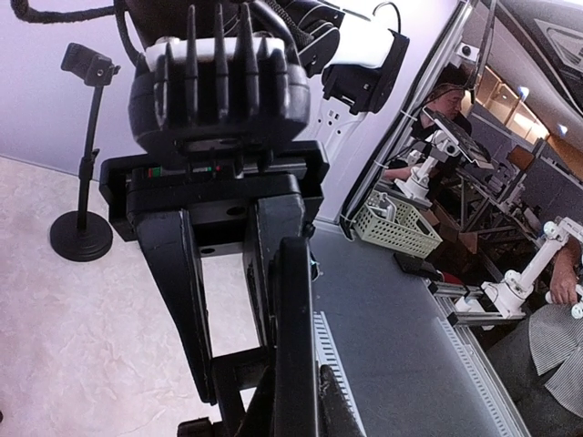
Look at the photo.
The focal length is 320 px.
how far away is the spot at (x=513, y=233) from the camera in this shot around 288.0cm
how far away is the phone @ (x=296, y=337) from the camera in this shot around 6.6cm
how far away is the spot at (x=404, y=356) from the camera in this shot around 56.0cm
